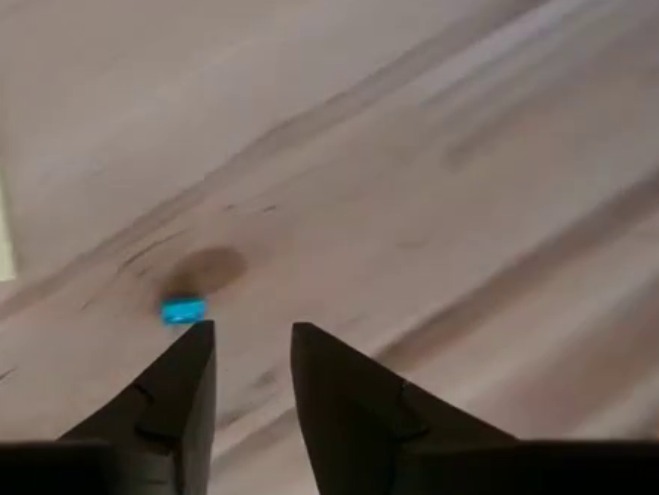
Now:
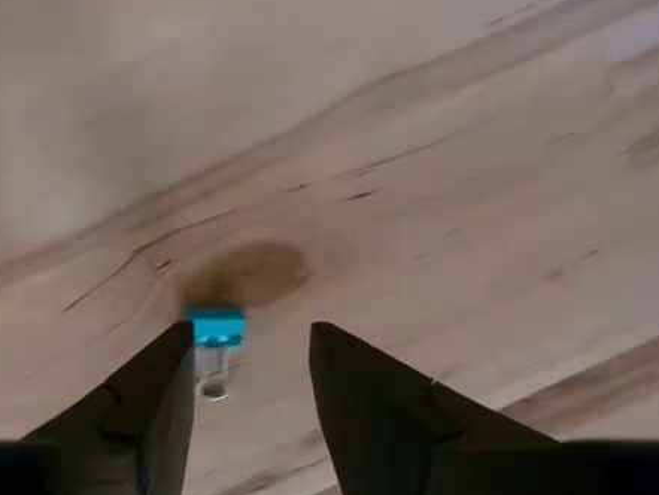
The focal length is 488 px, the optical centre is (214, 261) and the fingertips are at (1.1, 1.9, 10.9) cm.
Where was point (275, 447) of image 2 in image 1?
[240, 389]
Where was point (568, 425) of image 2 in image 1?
[424, 359]
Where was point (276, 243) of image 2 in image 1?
[219, 248]
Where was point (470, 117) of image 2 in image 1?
[336, 147]
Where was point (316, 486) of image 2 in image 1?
[269, 416]
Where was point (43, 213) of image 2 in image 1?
[57, 246]
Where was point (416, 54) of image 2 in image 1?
[293, 110]
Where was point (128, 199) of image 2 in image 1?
[113, 230]
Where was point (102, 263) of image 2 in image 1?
[100, 276]
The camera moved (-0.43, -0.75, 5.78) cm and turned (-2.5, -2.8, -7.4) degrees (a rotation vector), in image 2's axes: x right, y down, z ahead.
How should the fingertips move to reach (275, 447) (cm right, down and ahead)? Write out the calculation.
Same point in image 1: (240, 389)
Lens distortion: small
Corrected for the turn = (240, 389) rotated by (2.5, 2.8, 7.4) degrees = (248, 371)
Parallax in y = 371 - 447 = -76 px
Pixels from centre = 371 - 261 = 110 px
Depth = (focal length * move down - pixels from centre * move ahead) / parallax = (488 * (-0.75) - 110 * 5.78) / (-76) = (-366 - 635.8) / (-76) = -1001.8 / (-76) = 13.2 cm
Right of the camera = (x - centre x) * depth / focal length = (275 - 214) * 13.2 / 488 = 1.6 cm
Down from the camera = (y - centre y) * depth / focal length = (447 - 261) * 13.2 / 488 = 5.0 cm
From the fingertips = (right, down, depth) - fingertips = (1.6, 5.0, 13.2) - (1.1, 1.9, 10.9) = (0.5, 3.1, 2.3) cm
Would the fingertips close on that exact spot? no
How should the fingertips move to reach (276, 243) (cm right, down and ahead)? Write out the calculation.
Same point in image 1: (219, 248)
Lens distortion: small
Corrected for the turn = (219, 248) rotated by (2.5, 2.8, 7.4) degrees = (246, 229)
Parallax in x = 246 - 276 = -30 px
Pixels from centre = 246 - 214 = 32 px
Depth = (focal length * move right - pixels from centre * move ahead) / parallax = (488 * (-0.43) - 32 * 5.78) / (-30) = (-209.84 - 184.96) / (-30) = -394.8 / (-30) = 13.2 cm
Right of the camera = (x - centre x) * depth / focal length = (276 - 214) * 13.2 / 488 = 1.7 cm
Down from the camera = (y - centre y) * depth / focal length = (243 - 261) * 13.2 / 488 = -0.5 cm
From the fingertips = (right, down, depth) - fingertips = (1.7, -0.5, 13.2) - (1.1, 1.9, 10.9) = (0.6, -2.4, 2.3) cm
Would the fingertips close on that exact spot? no
